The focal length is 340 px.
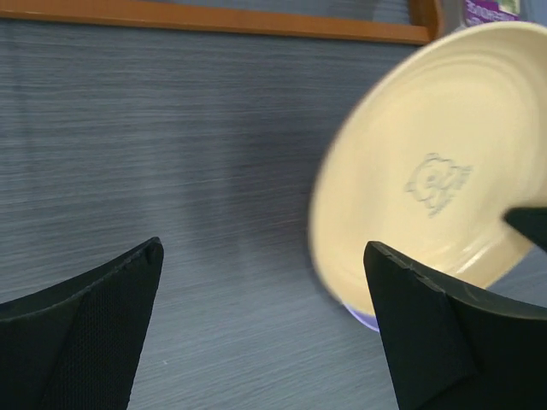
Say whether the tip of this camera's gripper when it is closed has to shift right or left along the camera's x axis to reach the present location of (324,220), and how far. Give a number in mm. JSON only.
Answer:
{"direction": "right", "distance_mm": 32}

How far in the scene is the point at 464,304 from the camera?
0.077 metres

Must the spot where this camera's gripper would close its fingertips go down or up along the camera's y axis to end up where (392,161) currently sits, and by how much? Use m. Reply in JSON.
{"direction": "up", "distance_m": 0.046}

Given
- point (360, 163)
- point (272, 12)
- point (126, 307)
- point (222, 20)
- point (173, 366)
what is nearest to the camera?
point (126, 307)

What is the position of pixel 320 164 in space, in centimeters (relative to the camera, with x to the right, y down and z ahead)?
(5.0, -4.7, 36.9)

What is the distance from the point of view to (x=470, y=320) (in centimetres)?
7.4

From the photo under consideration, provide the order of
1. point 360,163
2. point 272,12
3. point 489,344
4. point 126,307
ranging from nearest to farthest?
1. point 489,344
2. point 126,307
3. point 360,163
4. point 272,12

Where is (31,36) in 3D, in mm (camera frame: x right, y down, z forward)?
(-204, -143, 279)

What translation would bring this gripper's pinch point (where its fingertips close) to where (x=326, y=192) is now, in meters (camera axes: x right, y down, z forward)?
(0.032, -0.026, 0.035)

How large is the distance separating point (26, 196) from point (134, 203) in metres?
0.081

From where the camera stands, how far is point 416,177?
21.9 centimetres

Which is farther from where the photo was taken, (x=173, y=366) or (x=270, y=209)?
(x=270, y=209)

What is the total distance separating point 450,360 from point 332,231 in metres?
0.121

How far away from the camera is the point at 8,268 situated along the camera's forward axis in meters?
0.256

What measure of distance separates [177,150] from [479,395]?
291 mm

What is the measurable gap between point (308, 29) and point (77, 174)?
0.898 ft

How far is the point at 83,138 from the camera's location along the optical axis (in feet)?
0.936

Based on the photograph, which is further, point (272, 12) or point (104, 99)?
point (272, 12)

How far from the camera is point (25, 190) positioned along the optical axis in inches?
10.45

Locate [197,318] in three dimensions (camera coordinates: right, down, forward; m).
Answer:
(-0.069, 0.101, 0.303)

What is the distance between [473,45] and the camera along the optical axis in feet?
0.568

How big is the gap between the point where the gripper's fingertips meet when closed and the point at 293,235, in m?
0.200

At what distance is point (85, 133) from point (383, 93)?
0.247 meters

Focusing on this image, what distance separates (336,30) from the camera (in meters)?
0.374

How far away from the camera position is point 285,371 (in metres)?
0.327

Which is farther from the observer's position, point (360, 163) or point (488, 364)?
point (360, 163)

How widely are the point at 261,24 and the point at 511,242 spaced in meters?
0.301
